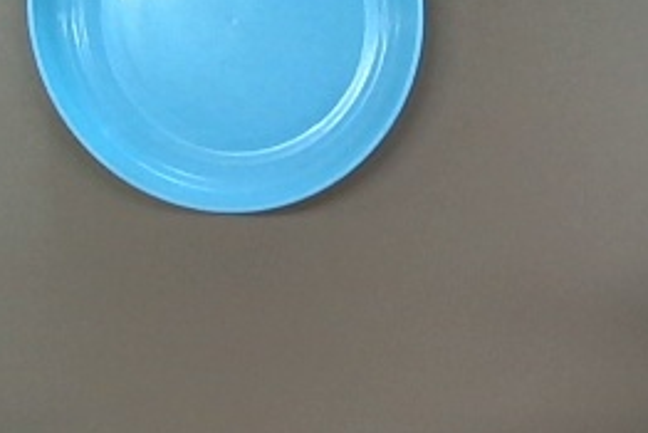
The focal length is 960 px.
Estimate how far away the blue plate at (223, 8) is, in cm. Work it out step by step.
True size ≈ 20.1 cm
Edge pixels: (28, 8), (424, 8)
Size in pixels = 424 - 28 = 396 px
Distance from the camera = focal length × true size / size in pixels = 960 × 20.1 / 396 = 48.7 cm
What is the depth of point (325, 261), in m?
0.535
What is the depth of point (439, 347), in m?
0.547
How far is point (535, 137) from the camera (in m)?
0.522
